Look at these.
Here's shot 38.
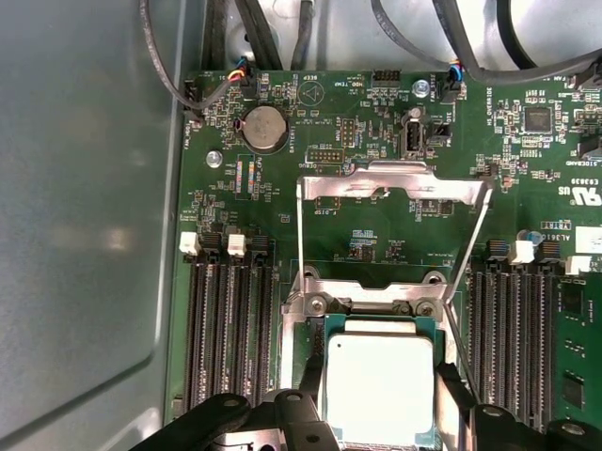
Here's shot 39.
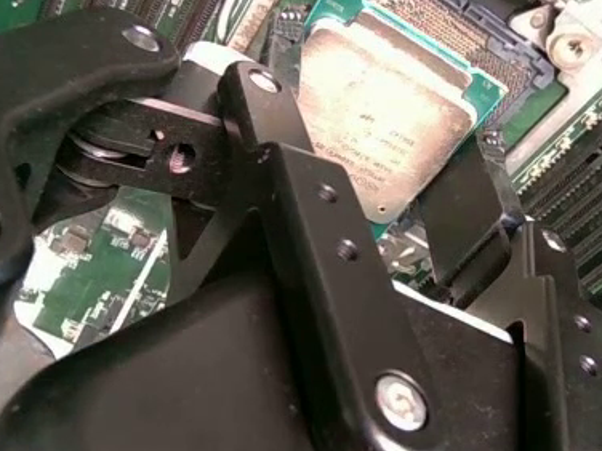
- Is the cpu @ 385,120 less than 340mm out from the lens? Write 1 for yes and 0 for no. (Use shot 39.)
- 1
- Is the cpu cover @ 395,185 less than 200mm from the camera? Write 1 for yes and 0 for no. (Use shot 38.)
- 1
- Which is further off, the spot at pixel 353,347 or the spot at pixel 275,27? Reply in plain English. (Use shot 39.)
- The more distant is the spot at pixel 275,27.
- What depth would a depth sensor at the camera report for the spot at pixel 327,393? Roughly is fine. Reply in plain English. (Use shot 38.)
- Close to 144mm.
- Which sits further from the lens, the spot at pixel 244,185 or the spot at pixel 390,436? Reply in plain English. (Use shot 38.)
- The spot at pixel 244,185 is the more distant one.
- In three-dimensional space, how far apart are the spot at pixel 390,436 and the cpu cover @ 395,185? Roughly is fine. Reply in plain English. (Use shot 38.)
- Estimated: 96mm.
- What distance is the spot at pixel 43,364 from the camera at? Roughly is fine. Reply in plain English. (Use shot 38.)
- 99mm.
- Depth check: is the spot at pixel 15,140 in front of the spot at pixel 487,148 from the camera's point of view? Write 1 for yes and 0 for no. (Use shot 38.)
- 1
